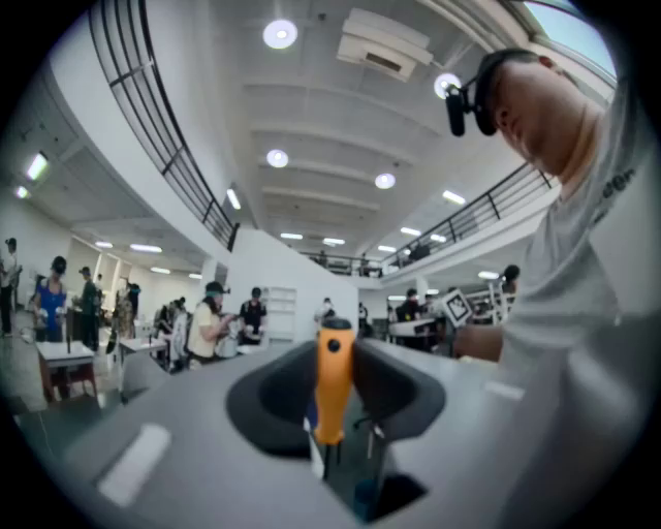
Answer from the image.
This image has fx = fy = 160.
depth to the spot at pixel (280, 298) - 13.5ft
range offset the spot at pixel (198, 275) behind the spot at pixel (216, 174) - 7.7ft
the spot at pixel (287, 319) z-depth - 13.1ft
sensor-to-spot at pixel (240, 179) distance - 13.0ft
